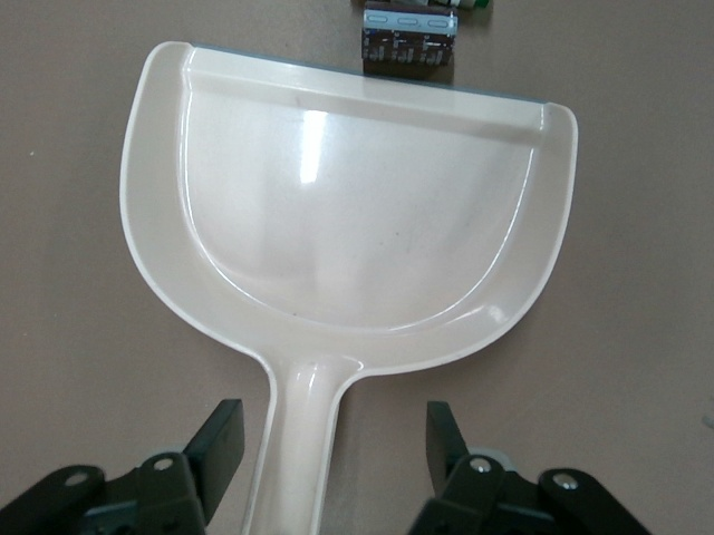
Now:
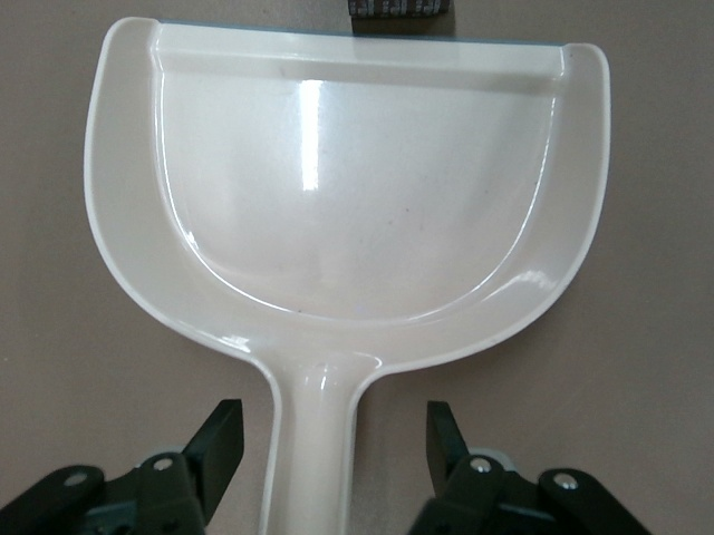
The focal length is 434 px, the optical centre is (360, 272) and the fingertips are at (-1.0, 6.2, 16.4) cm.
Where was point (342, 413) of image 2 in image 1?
[326, 408]
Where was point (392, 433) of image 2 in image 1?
[366, 427]
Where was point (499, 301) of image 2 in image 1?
[468, 320]
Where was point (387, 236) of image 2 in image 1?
[377, 255]
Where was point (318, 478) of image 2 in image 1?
[302, 467]
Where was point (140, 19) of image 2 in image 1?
[177, 43]
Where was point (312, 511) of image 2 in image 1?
[295, 498]
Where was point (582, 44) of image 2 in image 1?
[559, 105]
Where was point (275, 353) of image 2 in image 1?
[273, 350]
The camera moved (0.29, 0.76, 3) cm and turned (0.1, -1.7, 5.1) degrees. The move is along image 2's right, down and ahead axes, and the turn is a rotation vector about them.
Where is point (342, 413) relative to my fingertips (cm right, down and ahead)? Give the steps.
Match in image 1: (326, 408)
Lens distortion: small
Without the rotation = (326, 408) rotated by (-0.1, 1.7, -5.1) degrees = (351, 411)
Shift in x = 351 - 342 = 9 px, too small to triangulate
Estimated depth ≈ 16.1 cm
Right of the camera = (x - centre x) * depth / focal length = (342 - 360) * 16.1 / 434 = -0.7 cm
Down from the camera = (y - centre y) * depth / focal length = (413 - 272) * 16.1 / 434 = 5.2 cm
Offset = (right, down, depth) - fingertips = (-0.7, 5.2, 16.1) - (-1.0, 6.2, 16.4) = (0.3, -1.0, -0.3) cm
Between the fingers? yes
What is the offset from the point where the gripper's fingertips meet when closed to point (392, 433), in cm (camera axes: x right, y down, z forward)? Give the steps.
Match in image 1: (366, 427)
Lens distortion: small
Without the rotation = (366, 427) rotated by (-0.1, 1.7, -5.1) degrees = (393, 426)
Shift in y = 426 - 433 = -7 px, too small to triangulate
Estimated depth ≈ 21.9 cm
Right of the camera = (x - centre x) * depth / focal length = (392 - 360) * 21.9 / 434 = 1.6 cm
Down from the camera = (y - centre y) * depth / focal length = (433 - 272) * 21.9 / 434 = 8.1 cm
Offset = (right, down, depth) - fingertips = (1.6, 8.1, 21.9) - (-1.0, 6.2, 16.4) = (2.6, 1.9, 5.5) cm
Between the fingers? no
